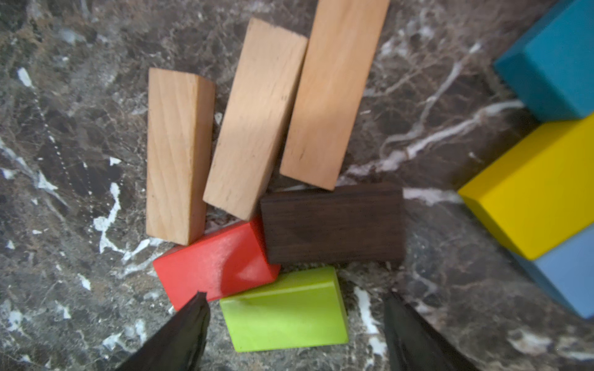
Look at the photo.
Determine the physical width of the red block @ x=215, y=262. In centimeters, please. Approximately 3.1 cm.
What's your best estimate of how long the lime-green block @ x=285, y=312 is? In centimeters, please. Approximately 6.0 cm.
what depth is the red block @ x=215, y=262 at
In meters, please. Approximately 0.102 m.
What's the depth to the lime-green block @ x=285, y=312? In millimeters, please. Approximately 100 mm.
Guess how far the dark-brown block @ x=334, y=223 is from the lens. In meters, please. Approximately 0.089 m.
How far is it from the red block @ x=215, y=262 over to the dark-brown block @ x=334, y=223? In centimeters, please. Approximately 6.1 cm.
